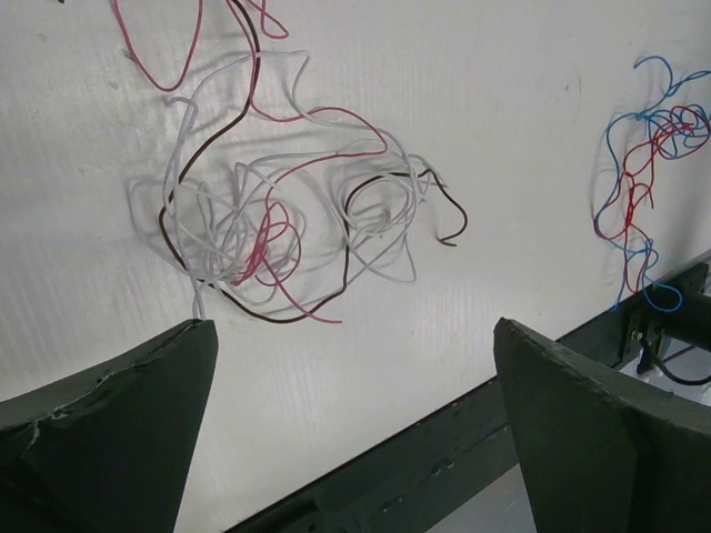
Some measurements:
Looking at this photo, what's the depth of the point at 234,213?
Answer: around 24.1 cm
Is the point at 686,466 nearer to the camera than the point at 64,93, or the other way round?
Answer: the point at 686,466
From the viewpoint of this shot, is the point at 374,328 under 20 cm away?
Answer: no
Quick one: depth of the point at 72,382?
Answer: around 9.2 cm
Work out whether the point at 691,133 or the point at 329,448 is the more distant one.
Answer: the point at 691,133
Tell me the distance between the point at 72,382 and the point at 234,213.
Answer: around 15.7 cm
